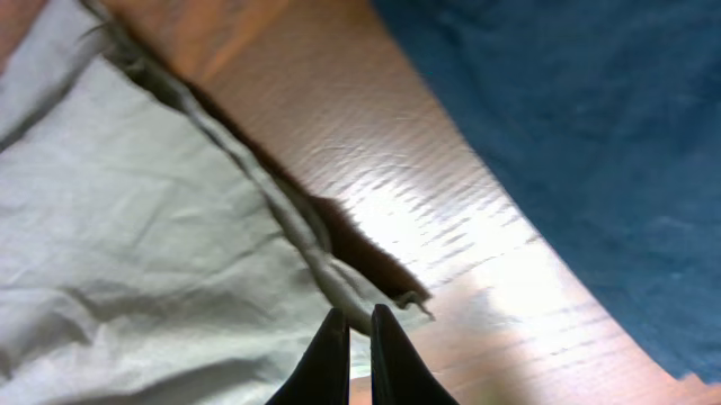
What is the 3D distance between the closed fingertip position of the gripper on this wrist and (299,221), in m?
0.093

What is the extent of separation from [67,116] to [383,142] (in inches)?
6.07

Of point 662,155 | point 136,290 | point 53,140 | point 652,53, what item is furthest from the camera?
point 136,290

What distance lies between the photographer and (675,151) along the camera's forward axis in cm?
15.5

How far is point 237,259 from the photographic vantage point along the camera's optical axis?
0.653ft

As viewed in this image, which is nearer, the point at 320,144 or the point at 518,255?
the point at 320,144

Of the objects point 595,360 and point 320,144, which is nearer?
point 320,144

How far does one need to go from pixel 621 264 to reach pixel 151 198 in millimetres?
253

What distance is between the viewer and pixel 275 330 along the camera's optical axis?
0.201 meters

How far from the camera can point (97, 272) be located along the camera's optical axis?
8.82 inches

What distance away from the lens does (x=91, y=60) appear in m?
0.163

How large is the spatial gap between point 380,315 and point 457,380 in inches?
8.13

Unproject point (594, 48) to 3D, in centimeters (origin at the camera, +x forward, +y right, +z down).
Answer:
(13.4, 8.8, -5.6)

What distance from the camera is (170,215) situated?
7.87 inches

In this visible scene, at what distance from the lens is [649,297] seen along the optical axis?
201 millimetres

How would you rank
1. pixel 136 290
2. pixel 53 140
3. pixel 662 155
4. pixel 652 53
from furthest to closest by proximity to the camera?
pixel 136 290, pixel 53 140, pixel 662 155, pixel 652 53

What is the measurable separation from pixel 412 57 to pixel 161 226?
16.1 centimetres

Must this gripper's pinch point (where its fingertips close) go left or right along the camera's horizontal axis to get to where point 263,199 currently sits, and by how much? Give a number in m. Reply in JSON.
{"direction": "left", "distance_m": 0.046}

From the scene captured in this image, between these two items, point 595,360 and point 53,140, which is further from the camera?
point 595,360

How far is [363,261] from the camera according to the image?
20.9cm

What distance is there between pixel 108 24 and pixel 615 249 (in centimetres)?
26.3

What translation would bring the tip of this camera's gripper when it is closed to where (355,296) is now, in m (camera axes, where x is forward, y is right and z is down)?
(0.091, -0.001, 0.014)

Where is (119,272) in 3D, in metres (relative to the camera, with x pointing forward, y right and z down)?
(0.222, -0.145, 0.044)

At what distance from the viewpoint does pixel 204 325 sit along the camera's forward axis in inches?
8.43

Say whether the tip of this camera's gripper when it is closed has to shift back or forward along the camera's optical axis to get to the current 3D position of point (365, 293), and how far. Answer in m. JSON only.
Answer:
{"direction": "forward", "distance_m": 0.093}

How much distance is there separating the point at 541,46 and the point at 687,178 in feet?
0.317

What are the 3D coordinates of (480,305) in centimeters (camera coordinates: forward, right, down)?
(21.9, 7.4, 6.3)
